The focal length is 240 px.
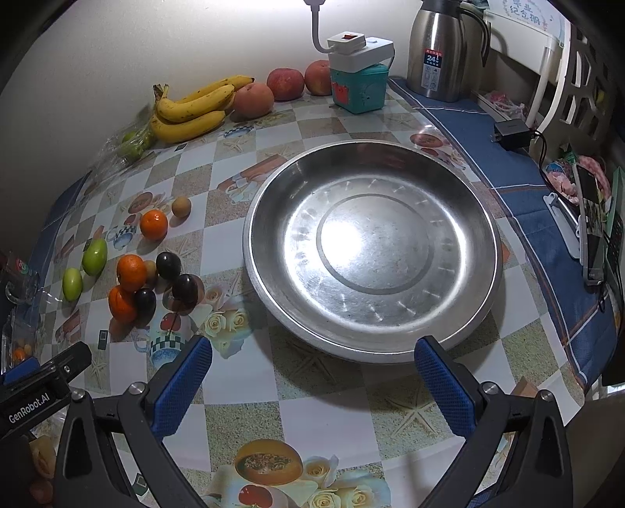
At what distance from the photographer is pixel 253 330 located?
19.2cm

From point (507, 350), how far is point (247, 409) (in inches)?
9.06

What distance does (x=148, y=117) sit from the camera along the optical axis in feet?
1.256

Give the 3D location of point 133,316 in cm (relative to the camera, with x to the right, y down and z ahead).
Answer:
(-18.4, 4.9, 19.4)

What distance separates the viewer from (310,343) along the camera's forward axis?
0.498ft

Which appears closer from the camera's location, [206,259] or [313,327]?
[313,327]

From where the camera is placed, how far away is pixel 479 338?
0.536 feet

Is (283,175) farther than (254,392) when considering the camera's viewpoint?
Yes

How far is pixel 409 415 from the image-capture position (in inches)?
5.64

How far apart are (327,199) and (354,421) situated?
211mm

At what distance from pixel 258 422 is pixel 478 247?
0.806 ft

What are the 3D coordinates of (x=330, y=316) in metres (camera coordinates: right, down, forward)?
(0.015, 0.038, 0.189)

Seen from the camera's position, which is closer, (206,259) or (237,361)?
(237,361)

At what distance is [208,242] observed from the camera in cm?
24.0

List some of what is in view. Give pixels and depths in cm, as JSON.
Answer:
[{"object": "bare metal dish", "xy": [461, 313], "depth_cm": 16.2}]

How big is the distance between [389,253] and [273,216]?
11.4 cm

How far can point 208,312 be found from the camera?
20.4 centimetres

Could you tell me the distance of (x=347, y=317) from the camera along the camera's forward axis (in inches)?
7.41
